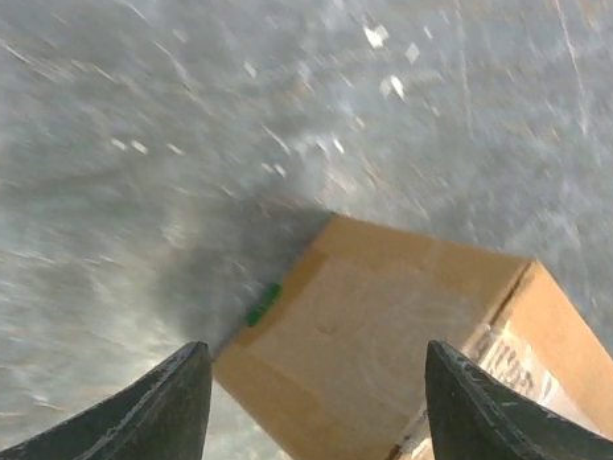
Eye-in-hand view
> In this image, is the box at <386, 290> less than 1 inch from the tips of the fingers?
No
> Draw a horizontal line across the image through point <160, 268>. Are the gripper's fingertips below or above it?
Below
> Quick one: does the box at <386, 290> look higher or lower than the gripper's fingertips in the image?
Higher
